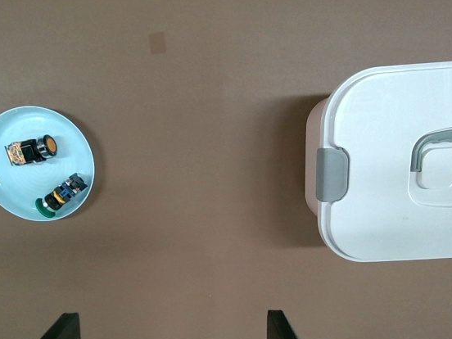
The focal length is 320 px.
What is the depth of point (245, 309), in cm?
58.4
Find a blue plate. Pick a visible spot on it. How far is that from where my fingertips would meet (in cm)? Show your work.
Where the fingertips would meet: at (175, 317), depth ~ 16.4 cm
Blue plate: at (14, 186), depth ~ 52.4 cm
Ahead = object depth - fingertip depth = 52.4 - 16.4 = 36.0 cm
Right of the fingertips ~ -29.1 cm
Down from the fingertips ~ -8.1 cm
Total distance = sqrt(ahead**2 + right**2 + down**2) = sqrt(36.0**2 + (-29.1)**2 + (-8.1)**2) = 47.0 cm
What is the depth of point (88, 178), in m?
0.516
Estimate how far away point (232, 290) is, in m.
0.574
